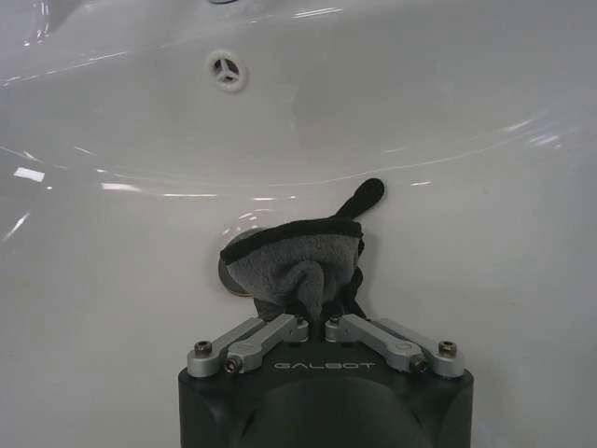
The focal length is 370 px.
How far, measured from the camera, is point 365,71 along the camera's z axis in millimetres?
223

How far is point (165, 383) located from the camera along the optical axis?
24.6 centimetres

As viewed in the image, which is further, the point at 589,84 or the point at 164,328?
the point at 164,328

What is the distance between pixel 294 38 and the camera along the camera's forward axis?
0.222 meters

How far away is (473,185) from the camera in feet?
0.762

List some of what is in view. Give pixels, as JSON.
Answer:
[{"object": "small dark grey towel", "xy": [301, 265]}, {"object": "metal drain", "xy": [229, 275]}]

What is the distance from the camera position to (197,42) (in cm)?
24.2

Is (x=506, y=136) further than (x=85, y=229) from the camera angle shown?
No

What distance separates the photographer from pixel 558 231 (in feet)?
0.670

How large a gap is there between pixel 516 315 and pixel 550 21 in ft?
0.501

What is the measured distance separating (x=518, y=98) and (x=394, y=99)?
0.069m

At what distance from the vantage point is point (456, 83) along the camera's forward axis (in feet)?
0.694

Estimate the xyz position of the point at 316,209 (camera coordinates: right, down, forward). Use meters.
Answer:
(0.018, -0.013, 0.279)

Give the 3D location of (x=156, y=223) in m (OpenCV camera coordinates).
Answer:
(-0.122, -0.003, 0.323)

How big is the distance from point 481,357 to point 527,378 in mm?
23

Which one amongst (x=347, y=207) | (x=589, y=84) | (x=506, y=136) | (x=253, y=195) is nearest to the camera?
(x=589, y=84)

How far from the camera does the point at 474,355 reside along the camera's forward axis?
201mm

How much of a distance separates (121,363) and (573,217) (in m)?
0.307
